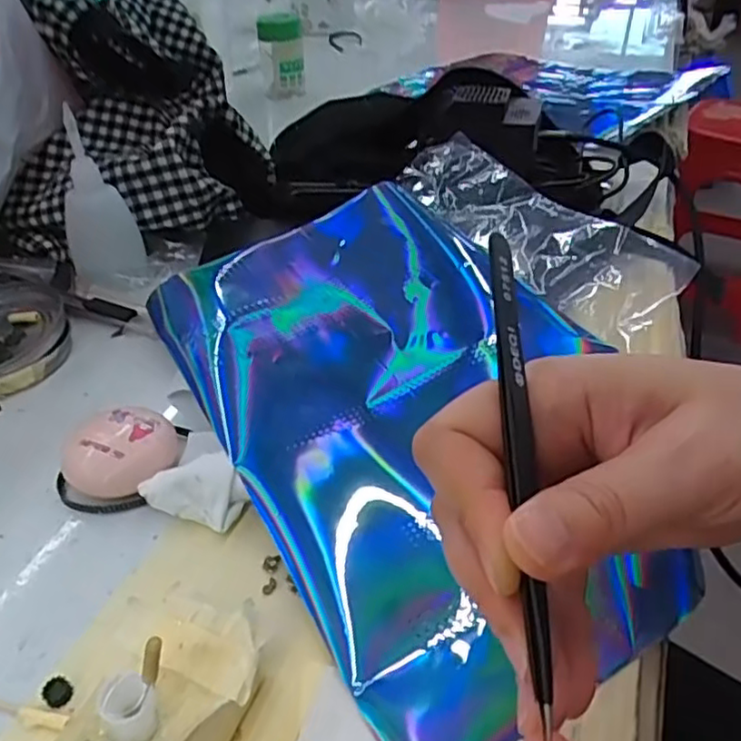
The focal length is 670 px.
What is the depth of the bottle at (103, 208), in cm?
40.8
